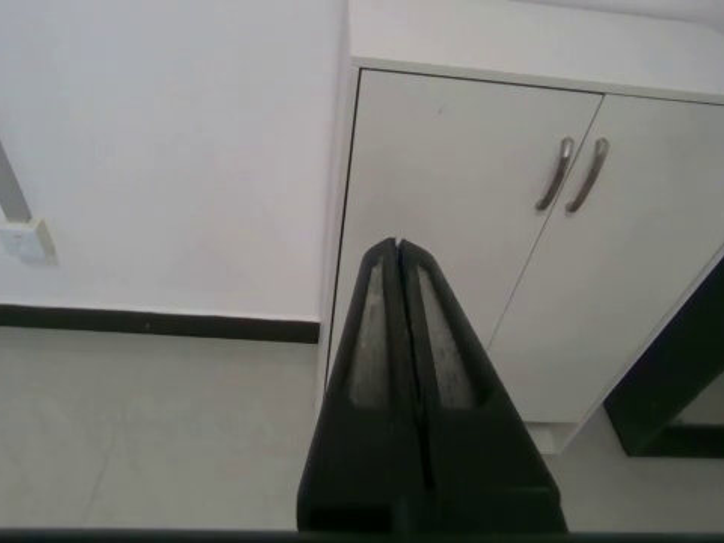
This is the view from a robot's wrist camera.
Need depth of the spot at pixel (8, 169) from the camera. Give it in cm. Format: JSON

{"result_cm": 68.2}

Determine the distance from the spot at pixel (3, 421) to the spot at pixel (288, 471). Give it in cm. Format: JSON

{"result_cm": 46.7}

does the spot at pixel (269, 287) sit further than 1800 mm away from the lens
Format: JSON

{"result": false}

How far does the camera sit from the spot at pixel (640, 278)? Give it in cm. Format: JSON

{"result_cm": 55.8}

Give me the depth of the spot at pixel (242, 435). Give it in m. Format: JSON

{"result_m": 0.810}

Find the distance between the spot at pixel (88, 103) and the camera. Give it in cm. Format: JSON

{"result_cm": 62.8}

